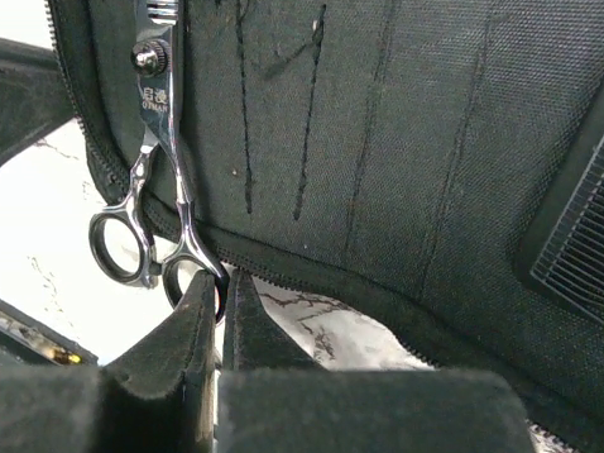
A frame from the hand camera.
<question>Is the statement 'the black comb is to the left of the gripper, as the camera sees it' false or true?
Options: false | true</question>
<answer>false</answer>
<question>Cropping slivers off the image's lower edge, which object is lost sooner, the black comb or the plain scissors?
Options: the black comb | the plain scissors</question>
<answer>the black comb</answer>
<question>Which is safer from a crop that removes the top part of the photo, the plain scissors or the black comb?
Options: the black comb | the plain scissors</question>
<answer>the black comb</answer>
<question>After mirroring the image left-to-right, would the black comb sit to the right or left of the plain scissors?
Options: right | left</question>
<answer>left</answer>
